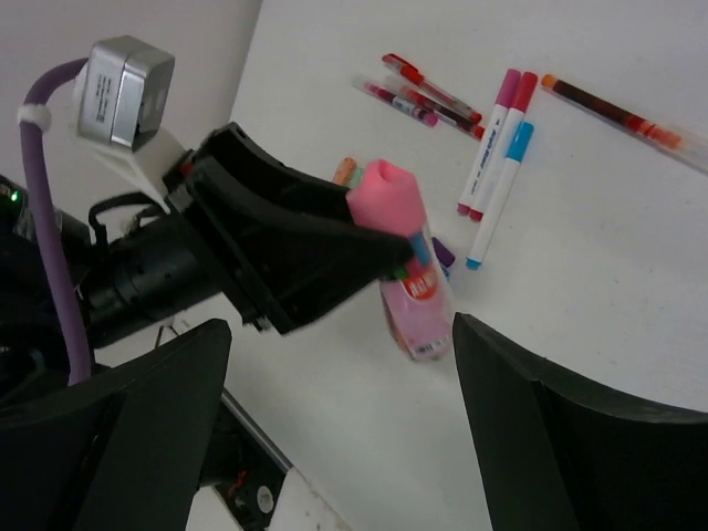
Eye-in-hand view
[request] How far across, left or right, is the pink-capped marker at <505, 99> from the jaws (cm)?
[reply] Right 12.7cm
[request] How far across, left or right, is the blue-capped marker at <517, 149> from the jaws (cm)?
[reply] Right 13.3cm
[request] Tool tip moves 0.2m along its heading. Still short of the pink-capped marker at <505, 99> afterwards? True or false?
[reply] True
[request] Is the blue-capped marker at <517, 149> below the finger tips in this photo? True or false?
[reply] False
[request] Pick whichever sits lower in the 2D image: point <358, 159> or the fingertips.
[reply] The fingertips
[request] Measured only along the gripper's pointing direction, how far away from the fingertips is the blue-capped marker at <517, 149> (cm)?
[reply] Approximately 21.0cm
